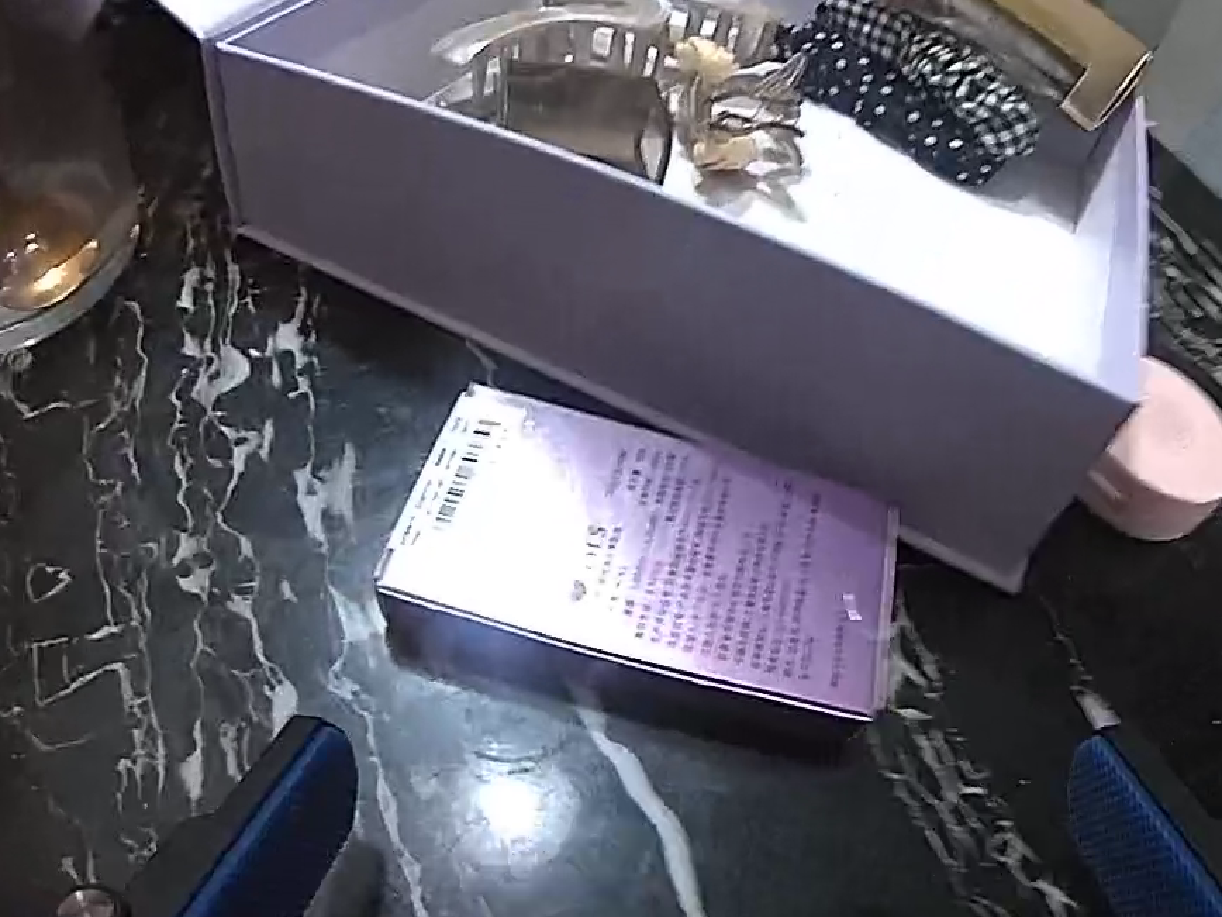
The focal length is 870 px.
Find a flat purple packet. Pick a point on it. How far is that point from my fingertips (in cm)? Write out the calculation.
Where the fingertips would meet: at (704, 699), depth ≈ 13.1 cm
Flat purple packet: at (655, 565), depth ≈ 15.2 cm
Forward = object depth - fingertip depth = 15.2 - 13.1 = 2.1 cm
Right of the fingertips ≈ -0.9 cm
Down from the fingertips ≈ -1.9 cm
Distance = sqrt(forward^2 + right^2 + down^2) = sqrt(2.1^2 + (-0.9)^2 + (-1.9)^2) = 3.0 cm
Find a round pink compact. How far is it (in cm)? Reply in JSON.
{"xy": [1169, 459], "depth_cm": 18.8}
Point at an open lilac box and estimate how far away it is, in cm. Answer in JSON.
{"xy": [739, 312], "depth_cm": 16.1}
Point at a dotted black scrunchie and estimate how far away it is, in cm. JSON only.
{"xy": [922, 86], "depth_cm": 27.6}
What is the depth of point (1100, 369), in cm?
17.1
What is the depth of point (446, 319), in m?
0.199
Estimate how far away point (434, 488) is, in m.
0.153
